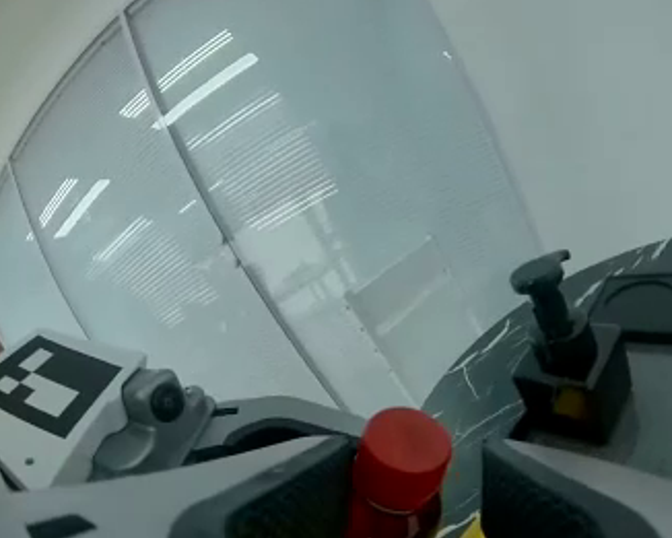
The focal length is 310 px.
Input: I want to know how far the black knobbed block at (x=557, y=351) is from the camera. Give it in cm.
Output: 16.2
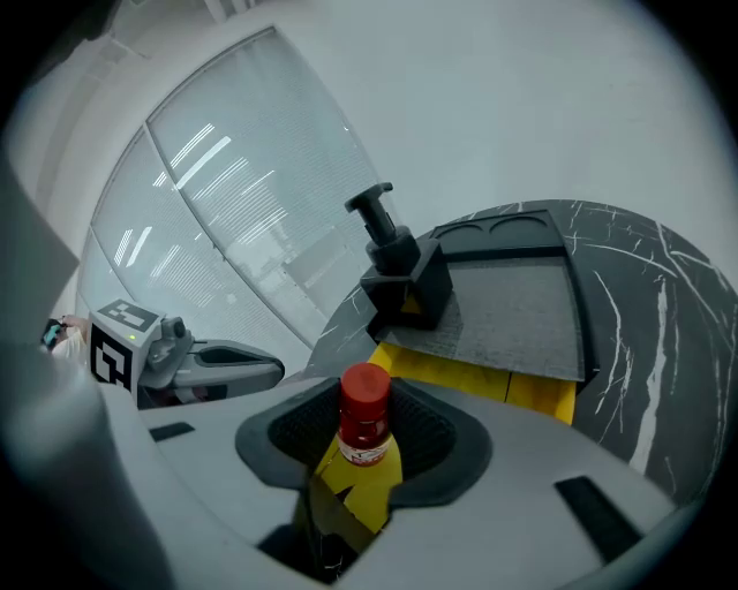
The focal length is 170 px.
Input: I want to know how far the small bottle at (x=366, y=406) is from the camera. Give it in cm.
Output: 9.4
